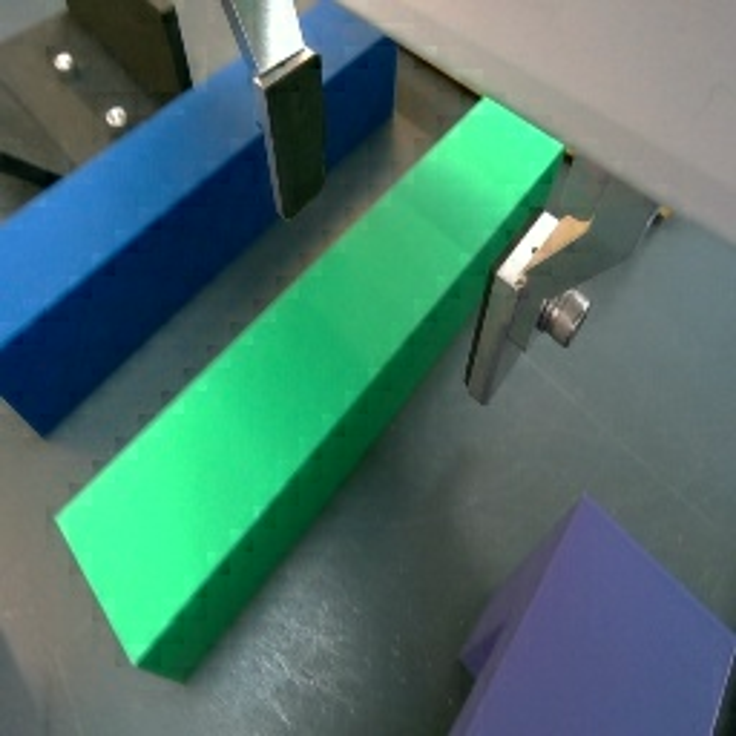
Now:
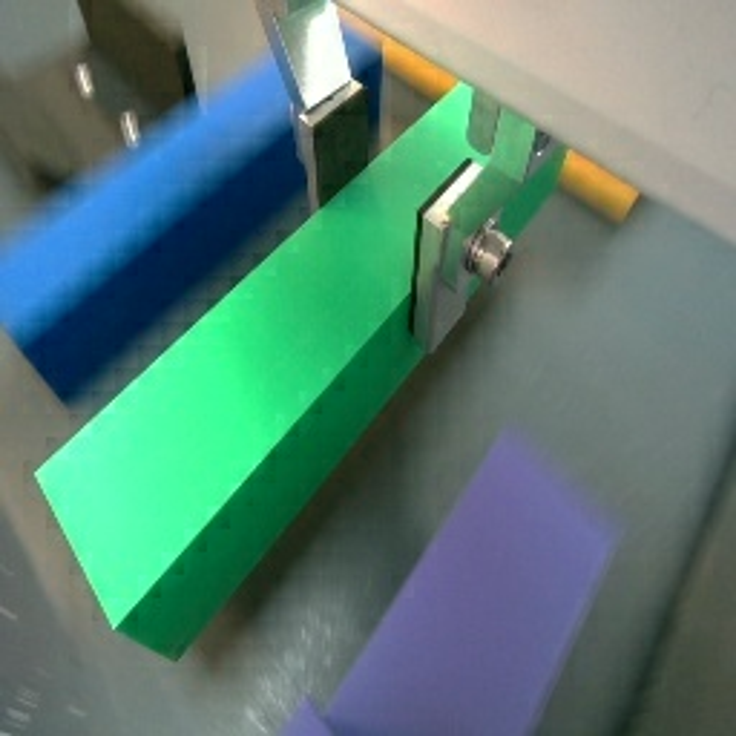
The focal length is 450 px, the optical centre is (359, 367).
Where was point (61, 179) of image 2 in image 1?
[37, 171]
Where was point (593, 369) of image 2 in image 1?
[642, 389]
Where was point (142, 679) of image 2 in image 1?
out of view
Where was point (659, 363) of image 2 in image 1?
[714, 382]
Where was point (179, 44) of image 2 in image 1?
[172, 15]
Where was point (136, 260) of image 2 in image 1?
[127, 269]
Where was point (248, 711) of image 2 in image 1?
out of view
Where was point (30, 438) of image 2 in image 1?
[4, 477]
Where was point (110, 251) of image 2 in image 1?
[96, 260]
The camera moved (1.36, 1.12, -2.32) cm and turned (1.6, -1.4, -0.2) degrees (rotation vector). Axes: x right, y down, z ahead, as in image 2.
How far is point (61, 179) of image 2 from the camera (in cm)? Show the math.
Match in image 1: (37, 171)
Lens distortion: small, but non-square pixels can throw off triangulation
Depth by eye ≈ 20.6 cm
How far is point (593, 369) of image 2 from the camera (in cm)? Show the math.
Match in image 1: (642, 389)
Lens distortion: small
Corrected for the turn = (642, 389) rotated by (-1.6, 1.4, 0.2) degrees = (658, 403)
Parallax in x = 658 − 593 = 65 px
Pixels from centre = 658 − 359 = 299 px
Depth = (focal length × move right − pixels from centre × move ahead) / parallax = (450 × 1.36 − 299 × (-2.32)) / 65 = (612 − (-693.68)) / 65 = 1305.68 / 65 = 20.1 cm
